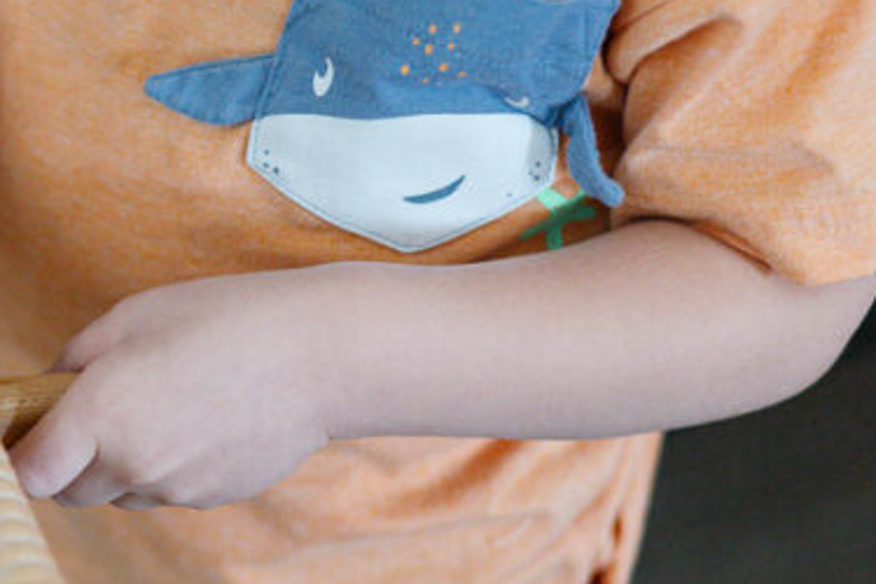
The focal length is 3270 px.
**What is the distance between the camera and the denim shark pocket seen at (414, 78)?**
85.6 cm

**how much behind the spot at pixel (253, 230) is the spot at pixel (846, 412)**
65.3 cm

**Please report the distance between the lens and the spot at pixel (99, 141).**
91.0 cm

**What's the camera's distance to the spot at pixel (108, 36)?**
89.3 cm

